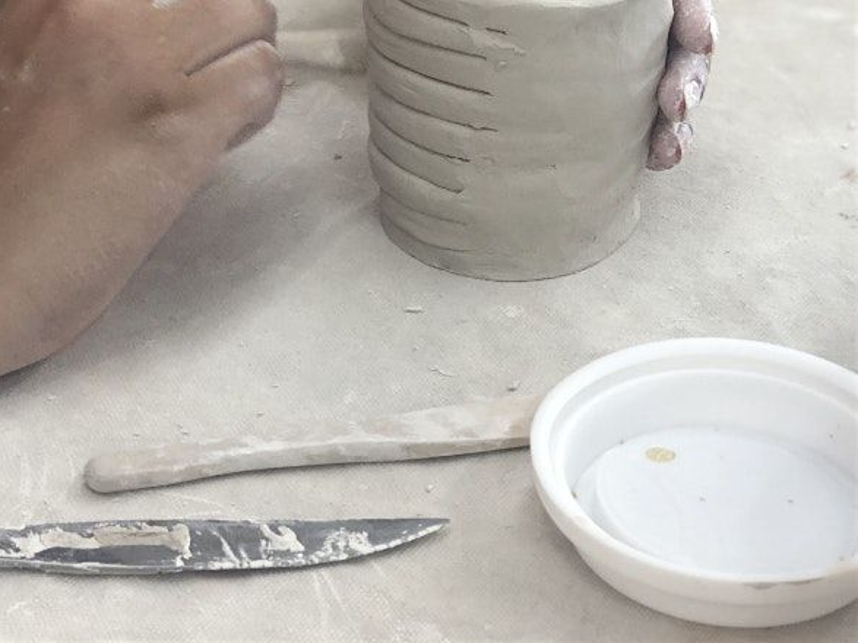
Which sits closer to the camera, the wooden modeling tool at pixel <326, 447> or pixel <214, 224>, in this frame? wooden modeling tool at pixel <326, 447>
From this vantage point, how far off is the coil-built pot at pixel <515, 70>? Measure in cm. 57
How far is pixel <294, 173> from where the picture was taken? Measure in cm. 65
Pixel <443, 142>: more than 97 cm from the lens or not? Reply YES or NO. NO.
How far away from the viewer does pixel <5, 257> sit? Measure in cm. 56
Distance from the coil-built pot at pixel <515, 70> to pixel <294, 173>? Measure in cm. 11
